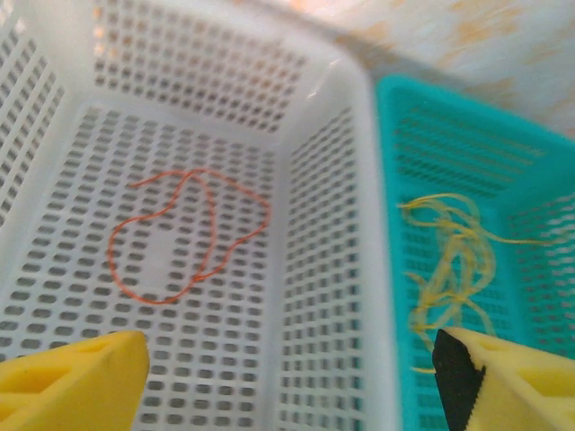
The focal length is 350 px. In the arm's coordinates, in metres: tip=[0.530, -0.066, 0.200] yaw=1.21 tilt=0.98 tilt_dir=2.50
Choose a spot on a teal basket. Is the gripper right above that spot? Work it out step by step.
Teal basket: pixel (446, 143)
Where the gripper would land: (191, 377)
Gap right in the image: about 0.217 m
Gap up in the image: about 0.215 m
Image right, in the arm's axes = (cos(yaw), sin(yaw)) = (cos(1.21), sin(1.21)) = (0.353, 0.936)
Image up, in the arm's axes = (-sin(yaw), cos(yaw)) = (-0.936, 0.353)
Move = gap right * image right + gap up * image up = 0.217 * (0.353, 0.936) + 0.215 * (-0.936, 0.353) = (-0.125, 0.279) m
Goal = tip + move = (0.530, -0.066) + (-0.125, 0.279) = (0.405, 0.213) m
Distance to move = sqrt((-0.125)^2 + 0.279^2) = 0.306 m
Lined up (within 0.02 m)? 0.306 >= 0.02, so no
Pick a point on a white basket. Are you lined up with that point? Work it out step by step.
White basket: pixel (122, 92)
Where the gripper would land: (191, 377)
Gap right in the image: about -0.087 m
Gap up in the image: about 0.225 m
Image right, in the arm's axes = (cos(yaw), sin(yaw)) = (cos(1.21), sin(1.21)) = (0.353, 0.936)
Image up, in the arm's axes = (-sin(yaw), cos(yaw)) = (-0.936, 0.353)
Move = gap right * image right + gap up * image up = -0.087 * (0.353, 0.936) + 0.225 * (-0.936, 0.353) = (-0.241, -0.002) m
Goal = tip + move = (0.530, -0.066) + (-0.241, -0.002) = (0.289, -0.068) m
Distance to move = sqrt((-0.241)^2 + (-0.002)^2) = 0.241 m
Lined up (within 0.02 m)? 0.241 >= 0.02, so no
